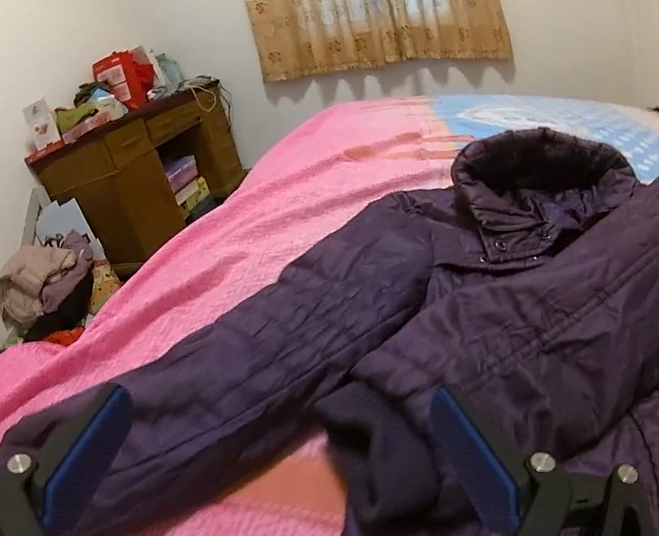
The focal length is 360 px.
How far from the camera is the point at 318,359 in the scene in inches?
8.08

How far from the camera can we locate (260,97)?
6.677ft

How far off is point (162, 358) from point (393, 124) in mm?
776

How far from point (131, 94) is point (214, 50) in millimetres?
615

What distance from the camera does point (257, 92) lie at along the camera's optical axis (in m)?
2.02

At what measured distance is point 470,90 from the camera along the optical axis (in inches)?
70.22

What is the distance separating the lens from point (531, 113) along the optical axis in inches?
32.52

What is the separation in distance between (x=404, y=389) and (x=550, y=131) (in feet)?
1.23

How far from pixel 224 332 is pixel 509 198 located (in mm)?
338

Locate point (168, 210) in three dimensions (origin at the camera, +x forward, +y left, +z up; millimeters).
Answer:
(1550, 751, 281)

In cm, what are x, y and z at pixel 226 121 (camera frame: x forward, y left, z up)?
(207.1, 62.4, 93.7)

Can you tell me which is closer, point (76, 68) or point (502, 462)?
point (502, 462)

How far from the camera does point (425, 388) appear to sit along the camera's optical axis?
18.1 centimetres

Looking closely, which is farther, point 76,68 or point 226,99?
point 226,99

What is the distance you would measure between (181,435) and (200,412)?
0.058 ft

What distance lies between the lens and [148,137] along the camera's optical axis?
4.634 ft

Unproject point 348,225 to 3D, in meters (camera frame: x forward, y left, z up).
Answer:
(0.338, -0.018, 0.040)

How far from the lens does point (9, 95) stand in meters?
1.03

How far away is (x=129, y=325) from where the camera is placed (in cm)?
29.9

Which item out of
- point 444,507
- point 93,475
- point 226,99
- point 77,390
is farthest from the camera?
point 226,99

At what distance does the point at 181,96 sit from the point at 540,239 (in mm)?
1885

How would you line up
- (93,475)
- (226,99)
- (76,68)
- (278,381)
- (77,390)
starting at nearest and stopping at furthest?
(93,475)
(278,381)
(77,390)
(76,68)
(226,99)

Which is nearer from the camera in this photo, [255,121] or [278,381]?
[278,381]
